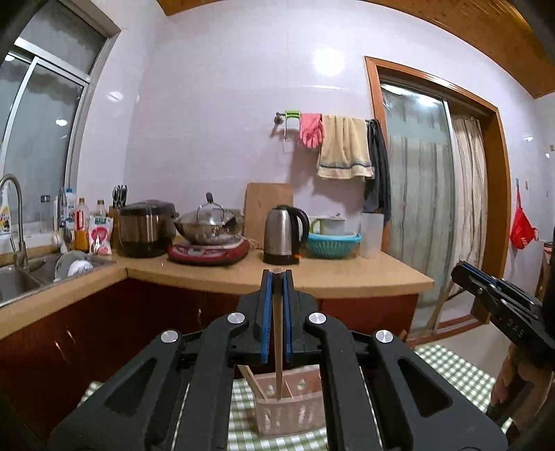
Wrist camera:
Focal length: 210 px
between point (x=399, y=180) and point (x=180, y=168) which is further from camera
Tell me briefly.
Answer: Farther: point (x=399, y=180)
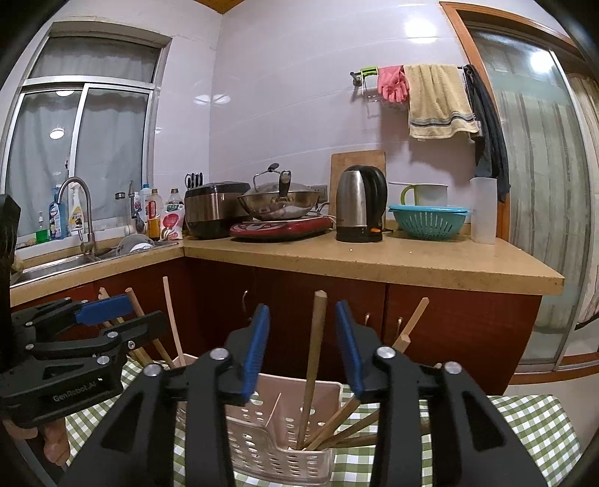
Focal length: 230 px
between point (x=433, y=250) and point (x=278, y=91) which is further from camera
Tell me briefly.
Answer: Farther: point (x=278, y=91)
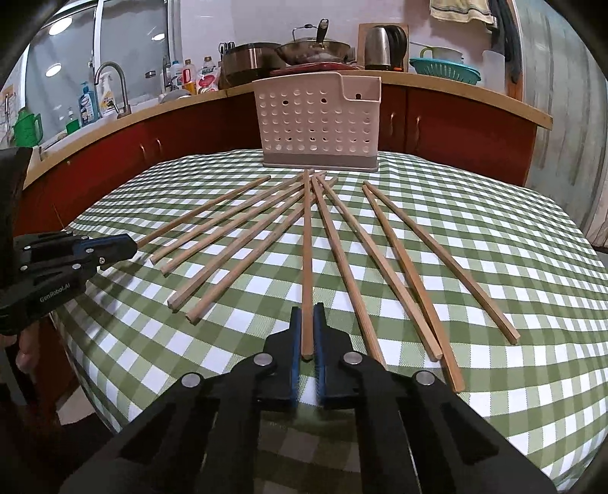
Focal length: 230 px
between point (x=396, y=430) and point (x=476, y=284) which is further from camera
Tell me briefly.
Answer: Farther: point (x=476, y=284)
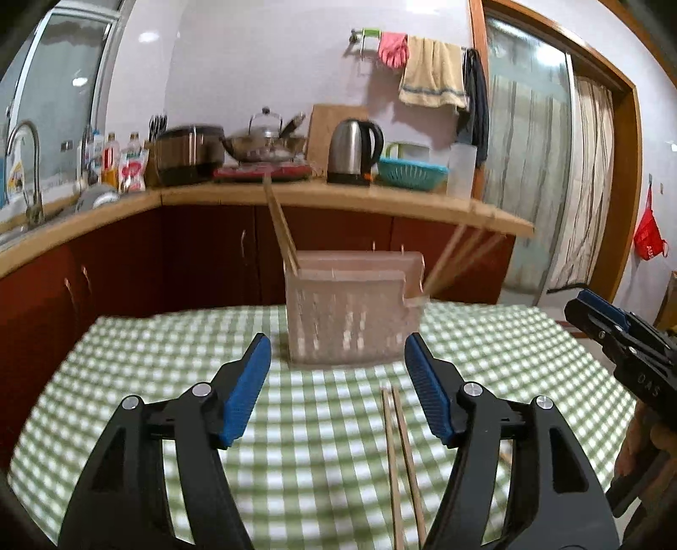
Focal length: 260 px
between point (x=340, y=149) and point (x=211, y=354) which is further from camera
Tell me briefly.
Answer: Farther: point (x=340, y=149)
